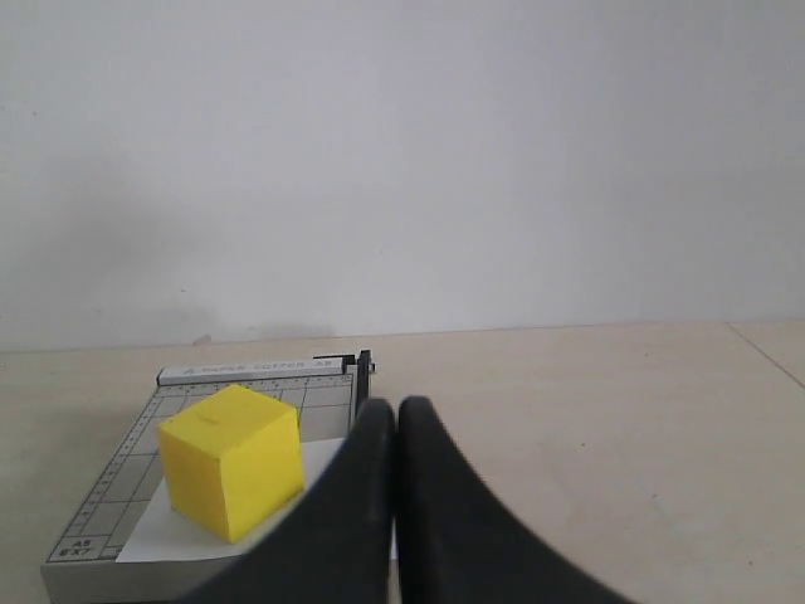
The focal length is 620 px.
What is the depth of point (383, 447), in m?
0.096
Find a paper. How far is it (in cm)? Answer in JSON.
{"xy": [164, 535], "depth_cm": 38.0}
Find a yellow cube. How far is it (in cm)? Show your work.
Location: (230, 452)
Endpoints: (170, 496), (297, 428)
Size in the image = √((297 − 170)² + (496 − 428)²) = 144 px
True size ≈ 9.1 cm
Depth = focal length × true size ÷ size in the image = 620 × 9.1 ÷ 144 = 39.2 cm
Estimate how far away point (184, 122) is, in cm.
63.2
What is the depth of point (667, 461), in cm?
48.0
